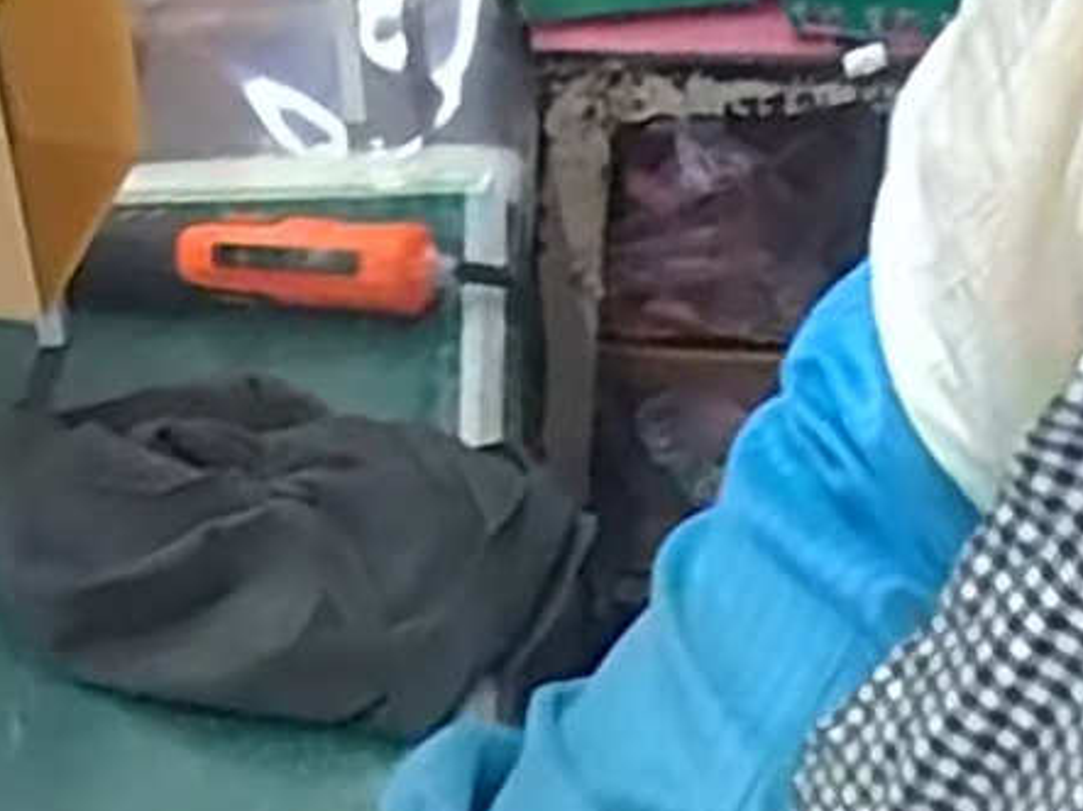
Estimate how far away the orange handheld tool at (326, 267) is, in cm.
79.6
